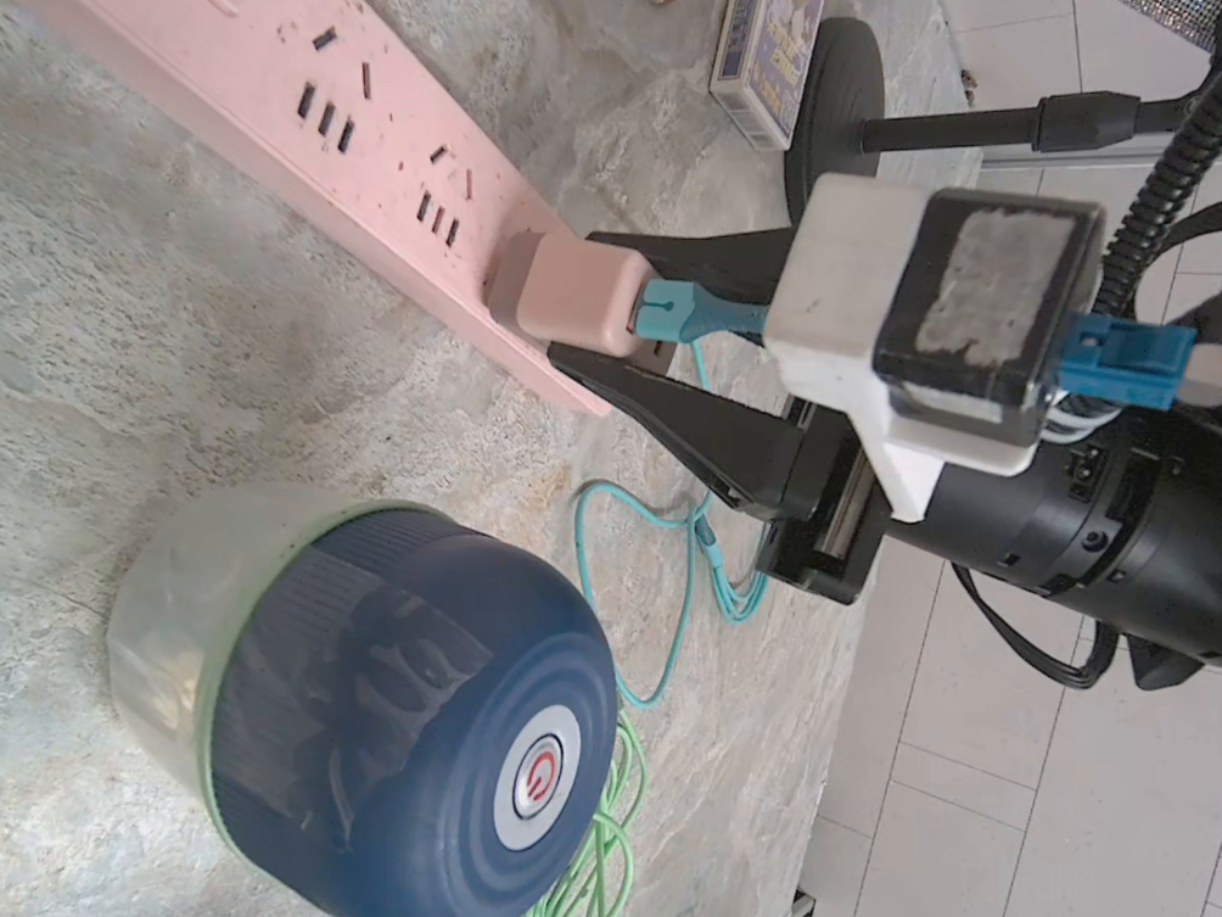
Q1. For my lab report, what is the width of the pink adapter (cm)? Return JSON.
A1. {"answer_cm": 4}

Q2. Along the viewing direction, how far away is the pink adapter (cm)? Return JSON.
A2. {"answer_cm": 25}

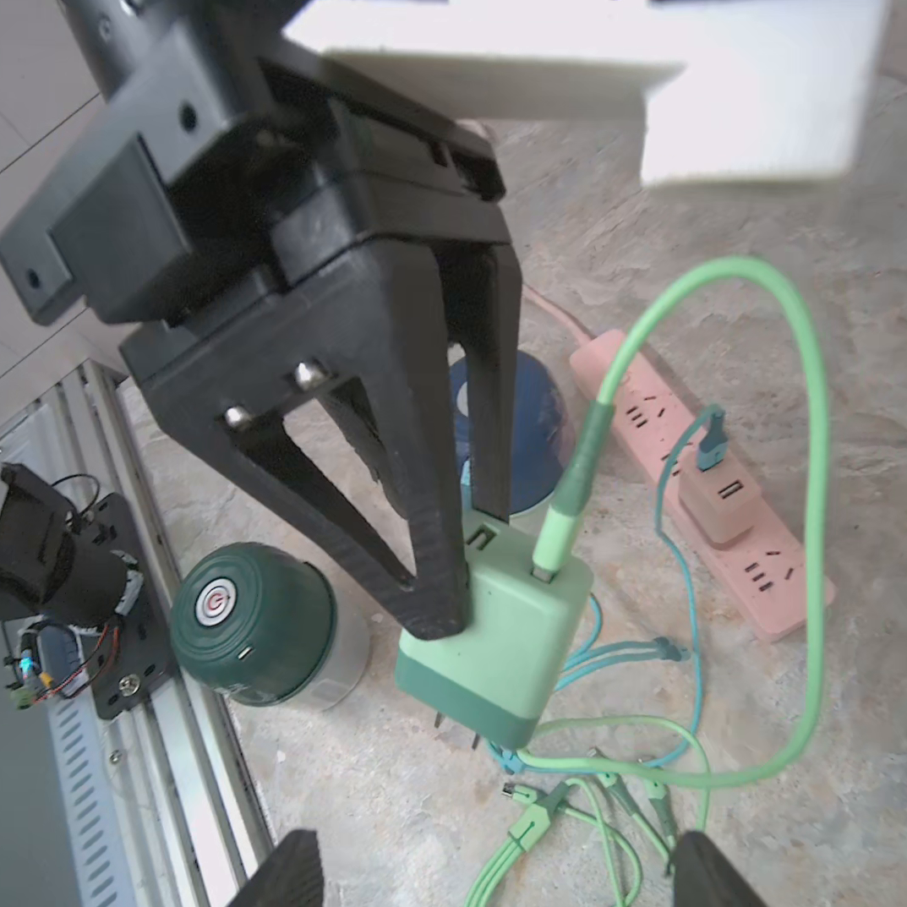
Q3. Along the viewing direction, how far away is the dark green grinder (cm)? Return JSON.
A3. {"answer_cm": 31}

